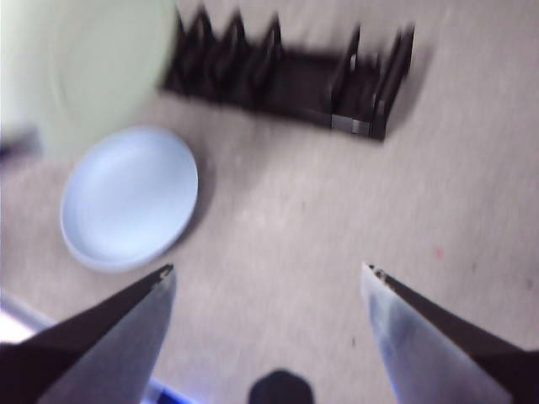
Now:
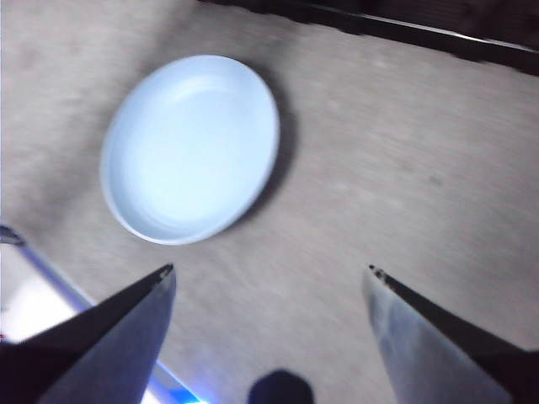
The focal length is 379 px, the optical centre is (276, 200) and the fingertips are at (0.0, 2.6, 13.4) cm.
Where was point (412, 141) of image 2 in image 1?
[288, 181]
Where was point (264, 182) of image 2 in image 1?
[190, 215]
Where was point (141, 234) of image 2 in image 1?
[95, 263]
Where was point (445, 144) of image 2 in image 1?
[308, 181]
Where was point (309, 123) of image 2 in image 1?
[221, 173]
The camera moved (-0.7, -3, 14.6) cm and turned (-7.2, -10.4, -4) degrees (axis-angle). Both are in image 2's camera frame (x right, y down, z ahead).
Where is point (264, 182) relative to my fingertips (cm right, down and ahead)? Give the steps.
Match in image 1: (190, 215)
Lens distortion: small
With the camera's turn undone = (190, 215) rotated by (7.2, 10.4, 4) degrees = (261, 164)
Disparity in y = 164 - 182 = -18 px
Pixels from centre = 164 - 200 = -36 px
Depth = (focal length * move down - pixels from centre * move ahead) / disparity = (379 * (-3) - (-36) * 14.6) / (-18) = (-1137 - (-525.6)) / (-18) = -611.4 / (-18) = 34.0 cm
Right of the camera = (x - centre x) * depth / focal length = (264 - 276) * 34.0 / 379 = -1.1 cm
Down from the camera = (y - centre y) * depth / focal length = (182 - 200) * 34.0 / 379 = -1.6 cm
From the fingertips = (right, down, depth) - fingertips = (-1.1, -1.6, 34.0) - (0.0, 2.6, 13.4) = (-1.1, -4.2, 20.6) cm
Is that point where the fingertips would close? no
